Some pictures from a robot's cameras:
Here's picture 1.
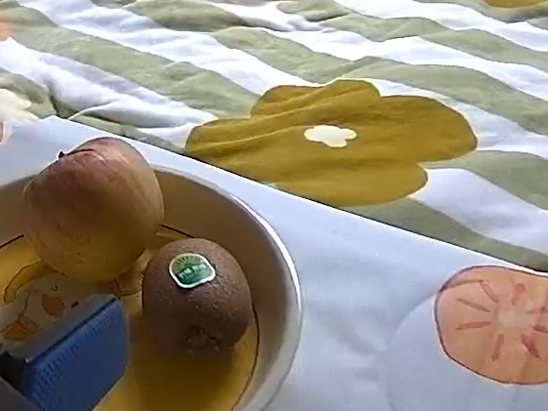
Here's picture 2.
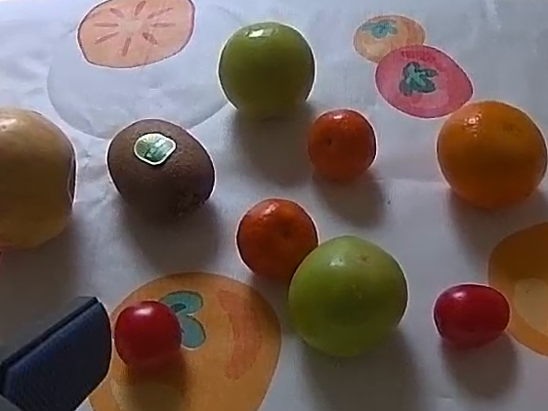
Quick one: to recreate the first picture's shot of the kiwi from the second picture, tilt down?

no

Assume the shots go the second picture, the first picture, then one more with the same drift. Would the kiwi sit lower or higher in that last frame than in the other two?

lower

